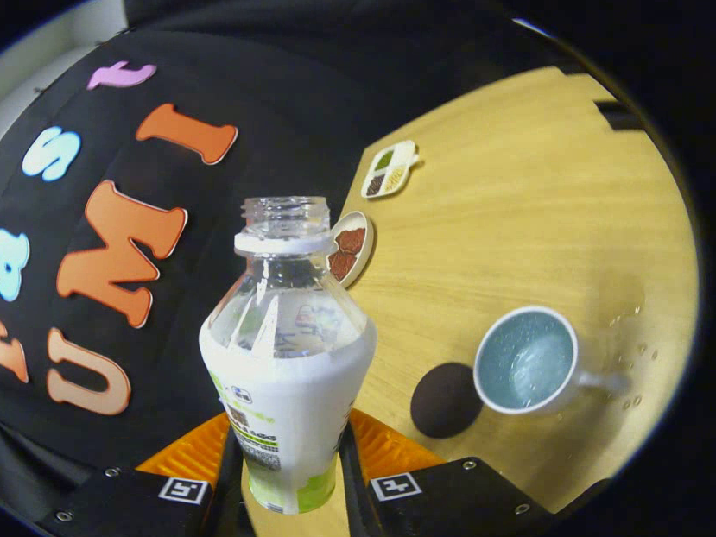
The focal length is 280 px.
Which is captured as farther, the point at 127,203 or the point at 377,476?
the point at 127,203

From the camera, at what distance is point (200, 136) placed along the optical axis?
0.572 m

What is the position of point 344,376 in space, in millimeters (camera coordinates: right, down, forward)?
(-3, 36, 77)

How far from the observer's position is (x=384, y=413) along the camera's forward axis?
31.7cm

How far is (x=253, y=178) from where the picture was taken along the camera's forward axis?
64.3 centimetres

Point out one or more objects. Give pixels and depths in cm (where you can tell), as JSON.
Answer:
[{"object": "uncapped bottle", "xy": [286, 357], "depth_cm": 7.0}, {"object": "cup", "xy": [525, 360], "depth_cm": 21.3}, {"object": "counter", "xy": [531, 201]}]

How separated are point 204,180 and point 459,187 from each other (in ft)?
1.831

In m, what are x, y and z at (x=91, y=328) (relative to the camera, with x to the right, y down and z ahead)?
(-0.606, 0.151, 0.423)

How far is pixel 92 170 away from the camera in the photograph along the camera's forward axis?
0.425 m

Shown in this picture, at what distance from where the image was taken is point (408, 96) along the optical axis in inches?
32.22

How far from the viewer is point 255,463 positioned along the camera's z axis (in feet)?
0.295

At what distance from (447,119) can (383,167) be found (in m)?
0.204

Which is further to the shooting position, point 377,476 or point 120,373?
point 120,373

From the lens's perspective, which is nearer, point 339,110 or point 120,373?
point 120,373

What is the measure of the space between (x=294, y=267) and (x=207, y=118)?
770 mm

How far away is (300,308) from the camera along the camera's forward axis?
0.079m

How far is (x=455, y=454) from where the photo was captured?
0.708ft

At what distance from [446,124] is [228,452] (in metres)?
0.634
